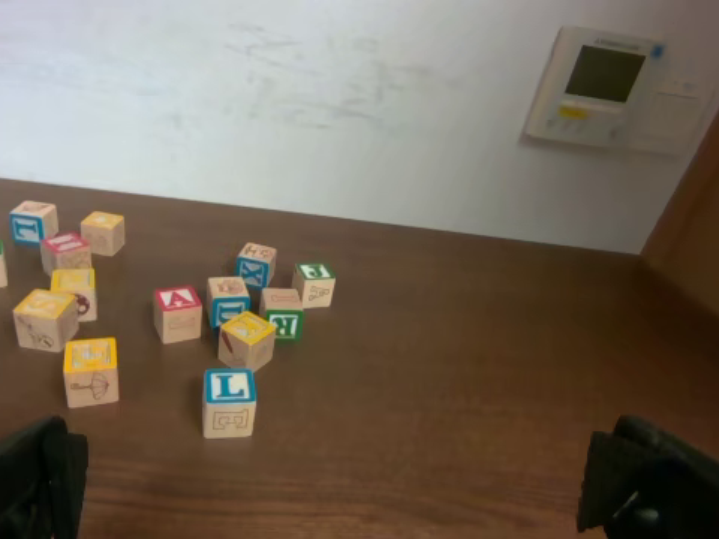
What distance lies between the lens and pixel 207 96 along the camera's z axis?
1.815ft

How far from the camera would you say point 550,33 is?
0.59 m

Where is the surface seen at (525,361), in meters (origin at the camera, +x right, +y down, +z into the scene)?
(0.144, 0.081, 0.444)

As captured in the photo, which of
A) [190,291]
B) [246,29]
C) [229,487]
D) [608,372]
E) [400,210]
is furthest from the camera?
[400,210]

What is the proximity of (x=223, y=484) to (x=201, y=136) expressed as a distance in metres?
0.43

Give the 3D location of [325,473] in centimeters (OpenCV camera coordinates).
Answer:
(-2.1, 12.4, 29.3)

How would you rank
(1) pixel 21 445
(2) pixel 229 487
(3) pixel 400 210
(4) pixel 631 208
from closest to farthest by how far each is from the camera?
(1) pixel 21 445
(2) pixel 229 487
(3) pixel 400 210
(4) pixel 631 208

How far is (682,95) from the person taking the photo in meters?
0.66

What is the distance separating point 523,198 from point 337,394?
1.487 ft

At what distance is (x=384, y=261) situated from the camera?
0.56 meters

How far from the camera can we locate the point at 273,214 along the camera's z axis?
614 mm

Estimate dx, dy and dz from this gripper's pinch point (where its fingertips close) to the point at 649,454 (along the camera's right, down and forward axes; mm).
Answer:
(55, -5, -13)

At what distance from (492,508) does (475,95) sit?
1.570 ft

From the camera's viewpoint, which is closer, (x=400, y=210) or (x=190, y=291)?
(x=190, y=291)

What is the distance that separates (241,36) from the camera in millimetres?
530

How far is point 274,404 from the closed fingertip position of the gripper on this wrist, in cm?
25.0

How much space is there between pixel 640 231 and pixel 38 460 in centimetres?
82.3

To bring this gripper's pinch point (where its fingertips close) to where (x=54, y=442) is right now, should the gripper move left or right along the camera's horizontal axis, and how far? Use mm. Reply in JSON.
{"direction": "left", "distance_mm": 43}

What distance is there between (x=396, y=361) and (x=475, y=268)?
23.2 cm

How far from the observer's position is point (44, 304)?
0.32 m

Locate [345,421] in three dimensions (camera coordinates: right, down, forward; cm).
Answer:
(-1.0, 10.4, 33.4)

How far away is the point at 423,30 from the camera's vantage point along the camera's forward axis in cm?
56.4

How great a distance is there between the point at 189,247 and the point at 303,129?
0.21 metres

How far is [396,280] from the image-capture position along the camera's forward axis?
527 millimetres

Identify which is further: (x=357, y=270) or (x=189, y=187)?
(x=189, y=187)

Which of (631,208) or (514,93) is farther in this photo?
(631,208)

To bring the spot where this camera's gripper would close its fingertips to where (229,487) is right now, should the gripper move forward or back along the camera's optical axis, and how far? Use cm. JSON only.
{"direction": "forward", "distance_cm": 17.5}
